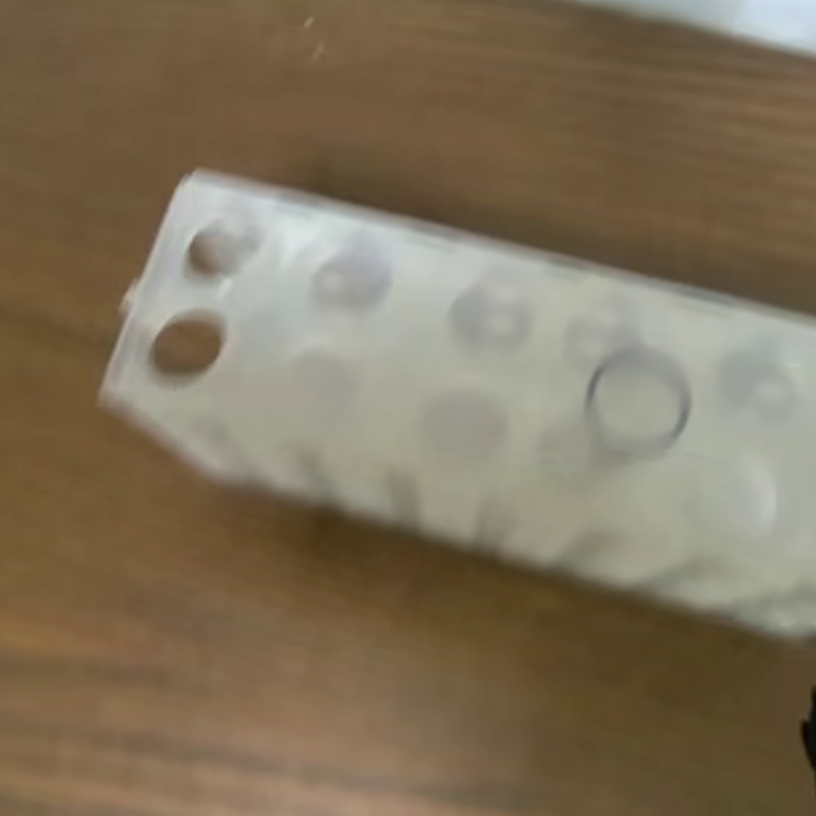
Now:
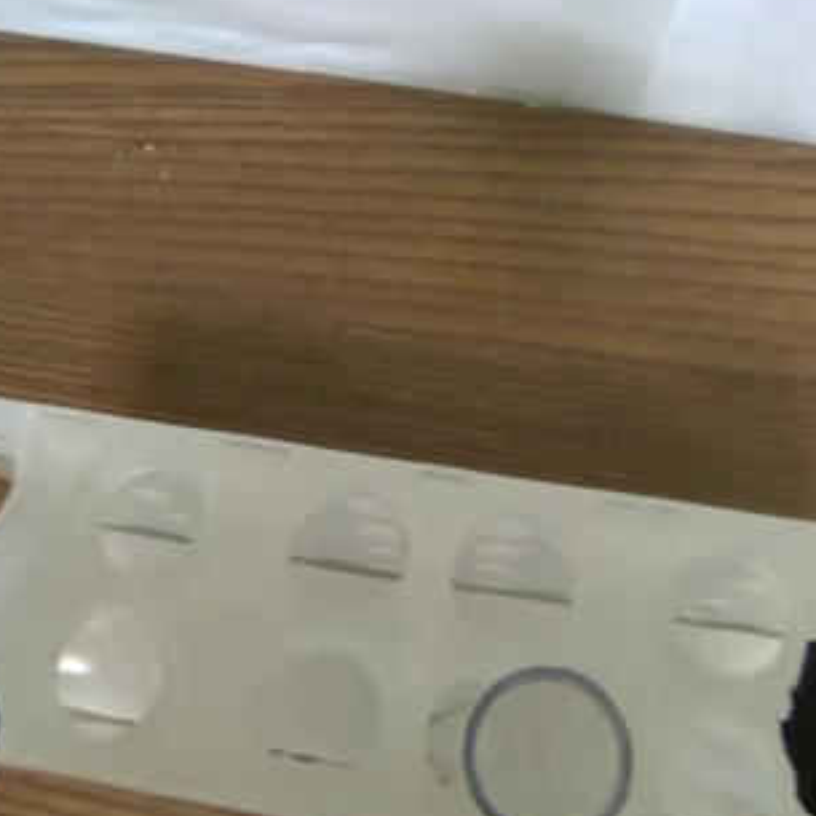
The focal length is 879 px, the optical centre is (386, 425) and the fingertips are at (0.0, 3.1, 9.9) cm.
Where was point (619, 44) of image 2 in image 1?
out of view
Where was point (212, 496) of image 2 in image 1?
[396, 270]
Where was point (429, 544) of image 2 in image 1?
[547, 318]
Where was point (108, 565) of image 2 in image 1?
[319, 314]
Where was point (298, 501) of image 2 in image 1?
[456, 283]
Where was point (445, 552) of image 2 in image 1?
[559, 325]
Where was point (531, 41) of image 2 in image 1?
out of view
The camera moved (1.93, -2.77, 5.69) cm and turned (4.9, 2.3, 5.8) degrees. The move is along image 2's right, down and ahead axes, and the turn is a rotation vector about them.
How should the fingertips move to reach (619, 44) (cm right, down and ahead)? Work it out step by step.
Same point in image 1: out of view, so can't triangulate
Depth ≈ 24.1 cm
Right of the camera = (x − centre x) × depth ÷ focal length = (619 − 386) × 24.1 ÷ 879 = 6.4 cm
Down from the camera = (y − centre y) × depth ÷ focal length = (44 − 425) × 24.1 ÷ 879 = -10.4 cm
Offset = (right, down, depth) − fingertips = (6.4, -10.4, 24.1) − (0.0, 3.1, 9.9) = (6.4, -13.5, 14.2) cm
If I closed now, would that point be between the fingertips? no
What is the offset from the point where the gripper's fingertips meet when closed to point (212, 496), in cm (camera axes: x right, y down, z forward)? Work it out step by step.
Same point in image 1: (396, 270)
Lens distortion: small
Without the rotation = (396, 270) rotated by (-4.9, -2.3, -5.8) degrees = (349, 348)
Parallax in y = 348 − 496 = -148 px
Pixels from centre = 348 − 425 = -77 px
Depth = (focal length × move down − pixels from centre × move ahead) ÷ parallax = (879 × (-2.77) − (-77) × 5.69) ÷ (-148) = (-2434.83 − (-438.13)) ÷ (-148) = -1996.7 ÷ (-148) = 13.5 cm
Right of the camera = (x − centre x) × depth ÷ focal length = (212 − 386) × 13.5 ÷ 879 = -2.7 cm
Down from the camera = (y − centre y) × depth ÷ focal length = (496 − 425) × 13.5 ÷ 879 = 1.1 cm
Offset = (right, down, depth) − fingertips = (-2.7, 1.1, 13.5) − (0.0, 3.1, 9.9) = (-2.7, -2.0, 3.6) cm
If I closed now, would that point be between the fingertips? no
